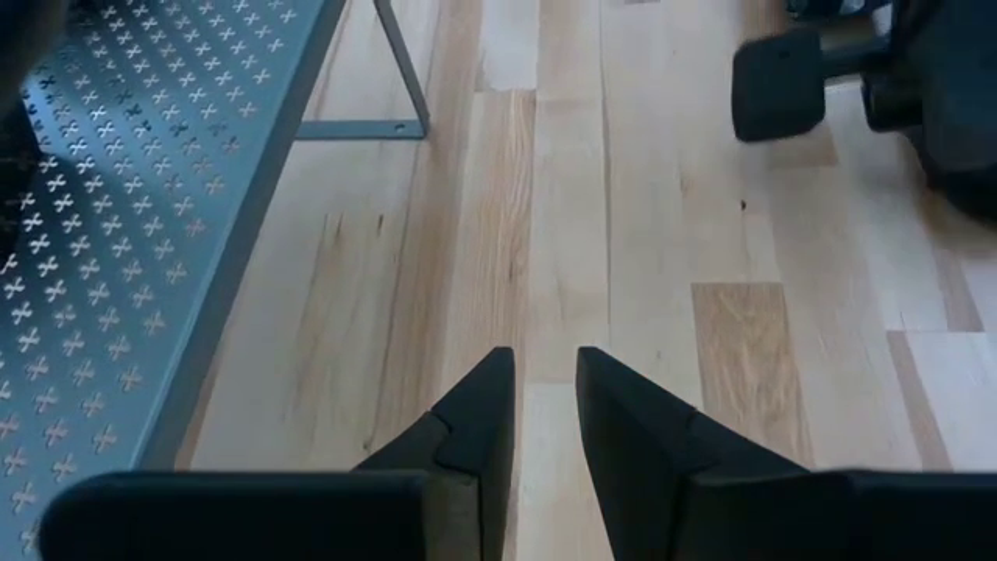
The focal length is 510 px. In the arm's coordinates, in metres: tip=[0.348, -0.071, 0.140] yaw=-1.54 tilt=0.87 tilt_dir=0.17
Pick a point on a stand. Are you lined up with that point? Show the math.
Stand: at (140, 203)
Going straight down, the gripper lands at: (577, 474)
Gap right in the image ≈ -0.128 m
Gap up in the image ≈ 0.065 m
Image right, in the arm's axes = (cos(yaw), sin(yaw)) = (cos(-1.54), sin(-1.54)) = (0.031, -1.000)
Image up, in the arm's axes = (-sin(yaw), cos(yaw)) = (1.000, 0.031)
Move = gap right × image right + gap up × image up = -0.128 × (0.031, -1.000) + 0.065 × (1.000, 0.031) = (0.061, 0.130) m
New position = tip + move = (0.348, -0.071) + (0.061, 0.130) = (0.409, 0.059) m
Distance to move = √(0.061² + 0.130²) = 0.144 m
Lined up (within 0.02 m)? 0.144 ≥ 0.02, so no
